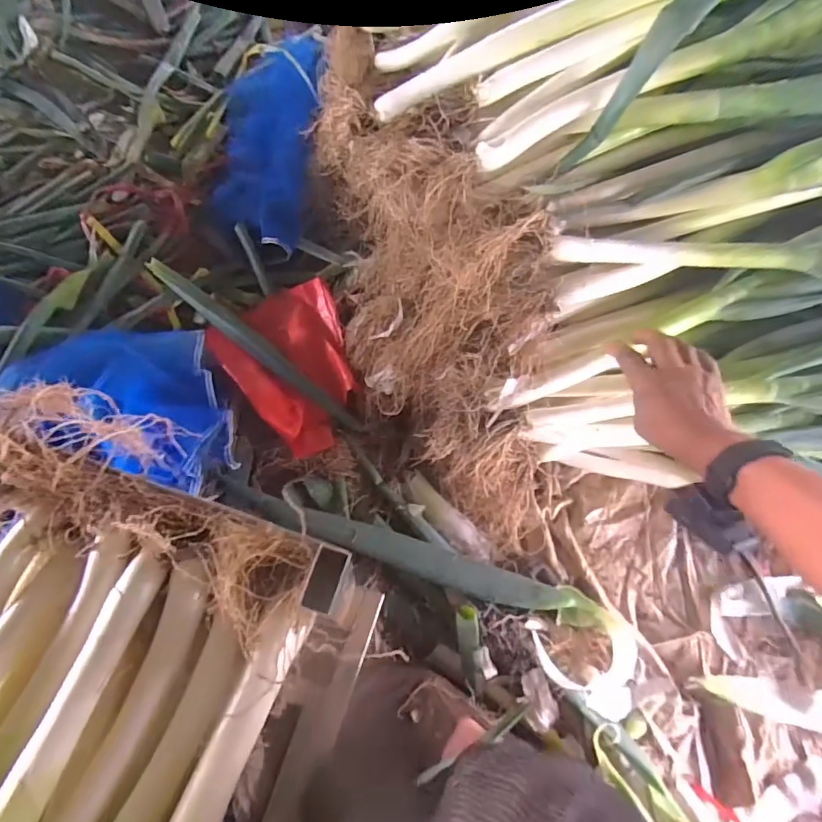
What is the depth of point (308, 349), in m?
0.716
